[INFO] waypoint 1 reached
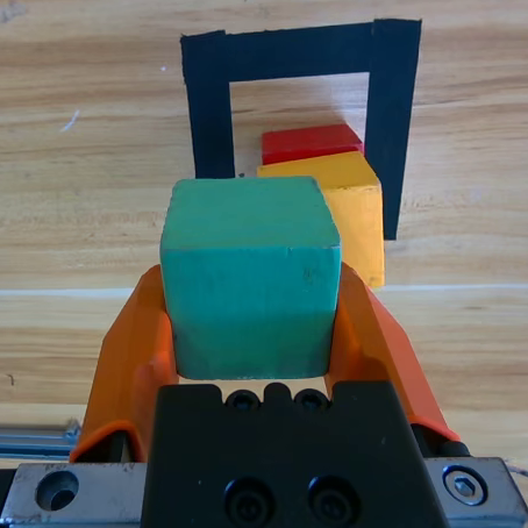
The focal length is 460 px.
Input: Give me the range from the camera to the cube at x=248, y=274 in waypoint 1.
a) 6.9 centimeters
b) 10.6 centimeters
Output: b
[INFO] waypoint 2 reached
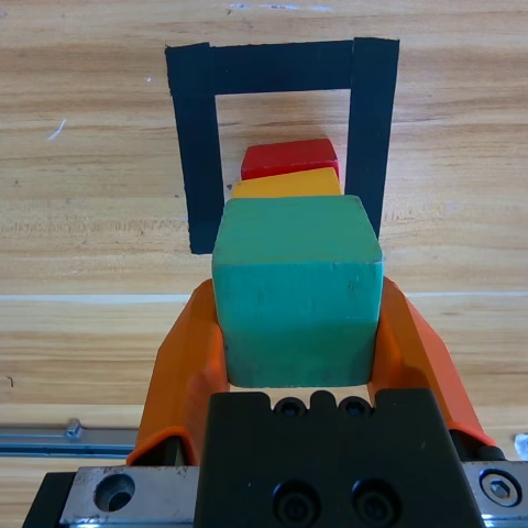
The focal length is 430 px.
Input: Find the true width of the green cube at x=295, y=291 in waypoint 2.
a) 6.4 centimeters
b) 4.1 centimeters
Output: b
